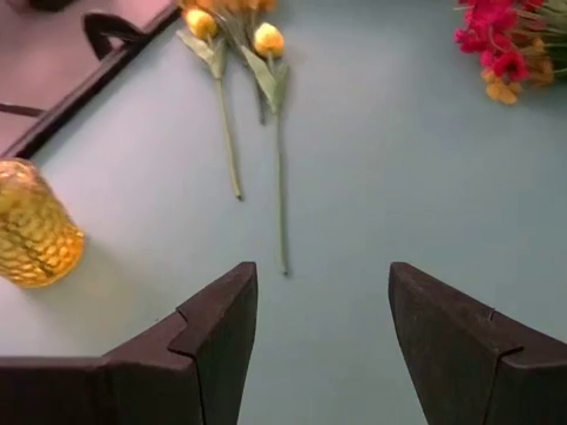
What's the depth of the point at (186, 99) in this frame?
(A) 266mm
(B) 425mm

B

What's the depth of the point at (58, 344) in this frame?
(A) 1014mm
(B) 516mm
(C) 134mm
(D) 263mm

D

What's the depth of the point at (194, 282) in this frame?
(A) 279mm
(B) 149mm

A

What's the depth of the point at (38, 99) in this frame?
(A) 2322mm
(B) 1378mm

A

What's the depth of the point at (194, 135) in this frame?
(A) 181mm
(B) 386mm

B

What's the depth of the point at (8, 152) in this frame?
(A) 231mm
(B) 386mm

B

How far does the camera sit from the point at (314, 170)?
(A) 332mm
(B) 585mm

A

Any idea how far the point at (314, 170) is from the point at (194, 135)?
(A) 80mm
(B) 134mm

B

